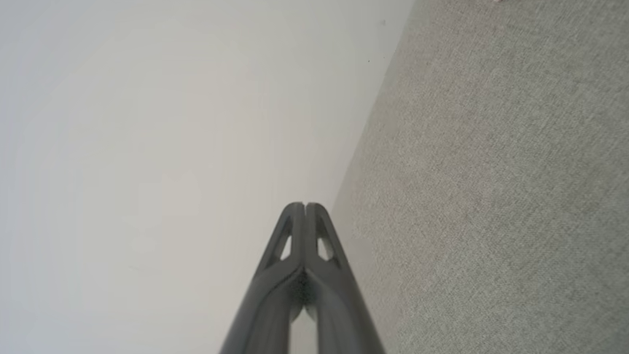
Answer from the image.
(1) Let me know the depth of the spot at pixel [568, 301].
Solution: 14.2 centimetres
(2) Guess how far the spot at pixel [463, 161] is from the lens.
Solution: 21.2 centimetres
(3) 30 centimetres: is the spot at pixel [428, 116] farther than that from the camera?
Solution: nope
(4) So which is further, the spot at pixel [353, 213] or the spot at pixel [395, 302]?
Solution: the spot at pixel [353, 213]
